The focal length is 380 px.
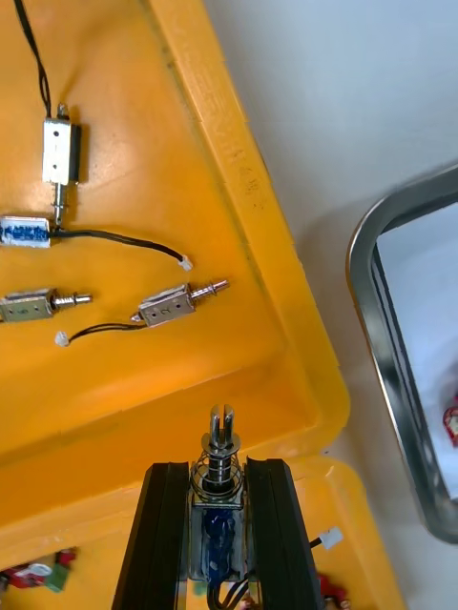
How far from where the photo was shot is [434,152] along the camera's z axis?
7.67 inches

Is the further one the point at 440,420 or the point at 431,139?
the point at 440,420

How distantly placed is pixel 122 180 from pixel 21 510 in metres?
0.192

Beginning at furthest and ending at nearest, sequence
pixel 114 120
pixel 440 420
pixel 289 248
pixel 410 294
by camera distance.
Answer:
pixel 440 420 → pixel 410 294 → pixel 114 120 → pixel 289 248

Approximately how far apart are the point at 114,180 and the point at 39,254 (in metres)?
0.063

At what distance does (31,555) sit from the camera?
211mm

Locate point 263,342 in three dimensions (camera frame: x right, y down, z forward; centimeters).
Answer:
(2.7, 2.9, 23.3)

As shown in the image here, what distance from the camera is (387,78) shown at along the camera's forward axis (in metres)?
0.184

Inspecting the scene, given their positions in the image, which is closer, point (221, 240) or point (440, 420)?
point (221, 240)

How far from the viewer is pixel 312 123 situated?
0.191 meters

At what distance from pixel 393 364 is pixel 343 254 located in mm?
67

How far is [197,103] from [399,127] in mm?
119

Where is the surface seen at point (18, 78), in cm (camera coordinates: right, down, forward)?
(-10.1, -10.9, 18.5)

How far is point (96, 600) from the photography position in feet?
1.051

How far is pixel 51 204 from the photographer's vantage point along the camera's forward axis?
206 mm

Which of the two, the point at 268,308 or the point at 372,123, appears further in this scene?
the point at 268,308

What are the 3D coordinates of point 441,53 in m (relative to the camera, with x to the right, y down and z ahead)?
(0.107, -0.118, 0.180)

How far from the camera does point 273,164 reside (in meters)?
0.199

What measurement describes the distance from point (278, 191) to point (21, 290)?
0.161 m

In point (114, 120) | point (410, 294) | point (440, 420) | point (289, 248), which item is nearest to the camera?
point (289, 248)

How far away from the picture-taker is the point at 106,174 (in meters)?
0.200

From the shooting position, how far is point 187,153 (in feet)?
0.641

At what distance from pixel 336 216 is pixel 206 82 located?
0.110m
